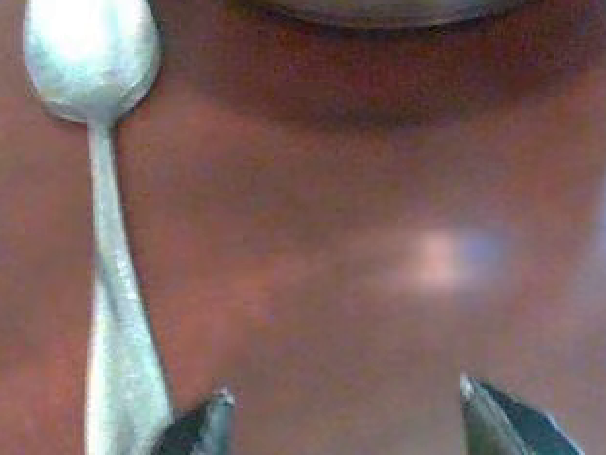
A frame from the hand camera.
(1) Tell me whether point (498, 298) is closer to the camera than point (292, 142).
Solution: Yes
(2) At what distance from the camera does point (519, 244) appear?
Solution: ~169 millimetres
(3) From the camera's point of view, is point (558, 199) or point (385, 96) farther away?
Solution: Point (385, 96)
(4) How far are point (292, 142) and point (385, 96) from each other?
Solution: ~27 millimetres
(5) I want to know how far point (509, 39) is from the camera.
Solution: ~213 millimetres
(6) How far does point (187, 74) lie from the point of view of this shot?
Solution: ~222 millimetres
